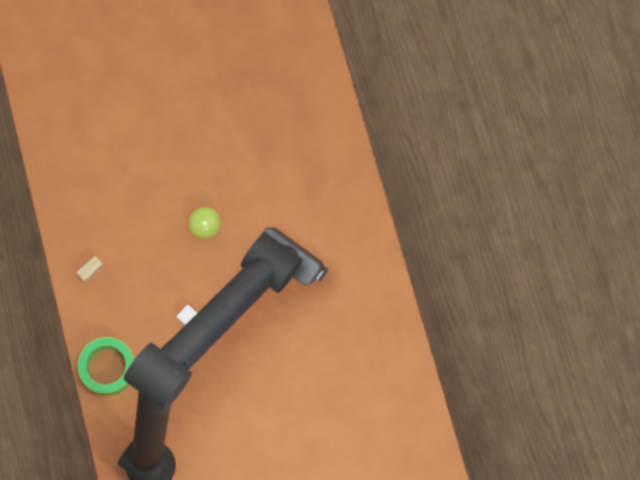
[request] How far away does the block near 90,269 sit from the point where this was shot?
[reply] 2.81 metres
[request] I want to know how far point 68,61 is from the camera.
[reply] 2.93 metres
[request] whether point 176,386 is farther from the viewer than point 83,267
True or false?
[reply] false
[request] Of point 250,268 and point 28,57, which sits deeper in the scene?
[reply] point 28,57
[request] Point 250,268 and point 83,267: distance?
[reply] 0.57 metres
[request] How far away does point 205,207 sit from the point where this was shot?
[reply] 2.83 metres
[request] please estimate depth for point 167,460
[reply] 2.62 metres
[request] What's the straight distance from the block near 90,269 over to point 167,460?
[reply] 0.43 metres
